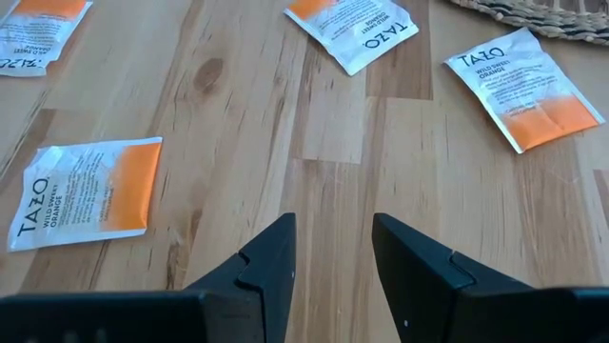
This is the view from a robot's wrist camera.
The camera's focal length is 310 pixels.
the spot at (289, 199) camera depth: 17.6 centimetres.
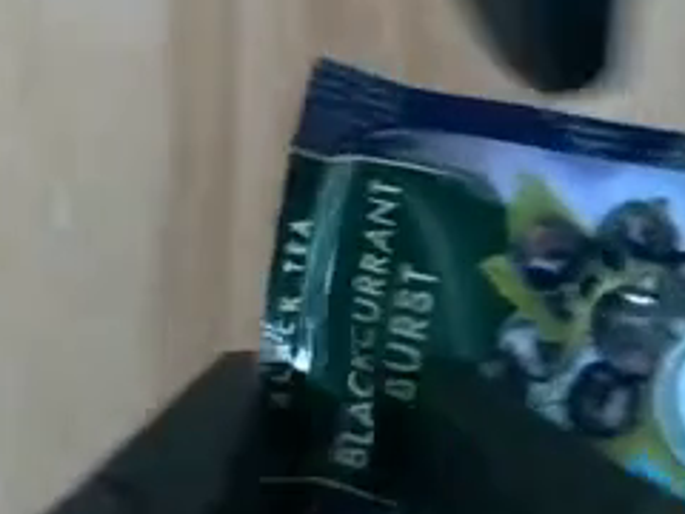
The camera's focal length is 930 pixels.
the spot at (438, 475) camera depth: 9.4 centimetres.
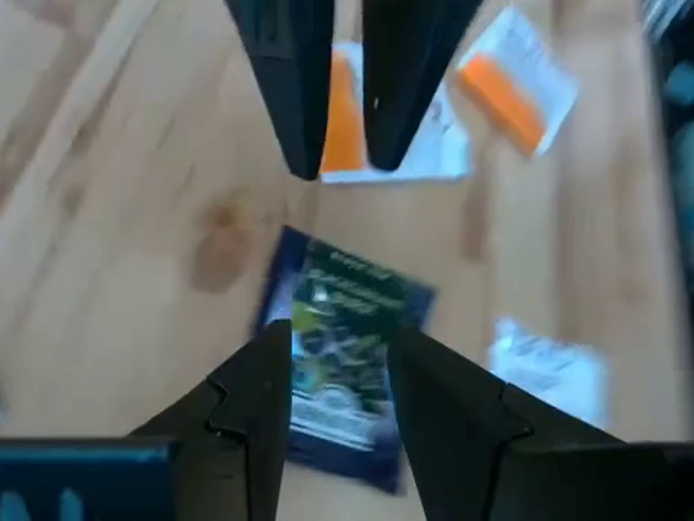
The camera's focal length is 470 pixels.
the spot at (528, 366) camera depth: 20.1 centimetres.
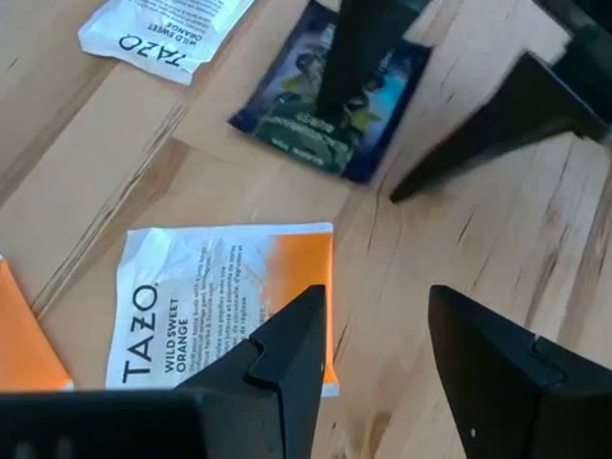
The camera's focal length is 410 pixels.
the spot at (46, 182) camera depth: 18.2 centimetres.
